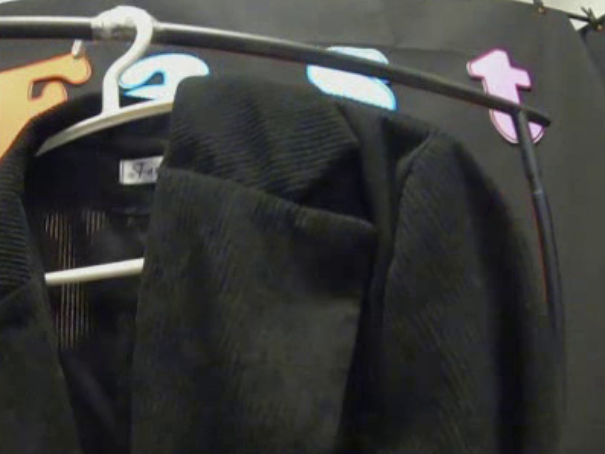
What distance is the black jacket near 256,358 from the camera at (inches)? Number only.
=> 7.1
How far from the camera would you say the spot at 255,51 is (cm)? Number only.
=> 33.4
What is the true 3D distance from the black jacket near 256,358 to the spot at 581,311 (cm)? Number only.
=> 102.2
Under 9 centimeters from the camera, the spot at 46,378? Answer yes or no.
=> No
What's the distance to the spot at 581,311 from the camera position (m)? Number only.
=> 0.956
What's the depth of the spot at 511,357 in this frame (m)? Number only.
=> 0.177
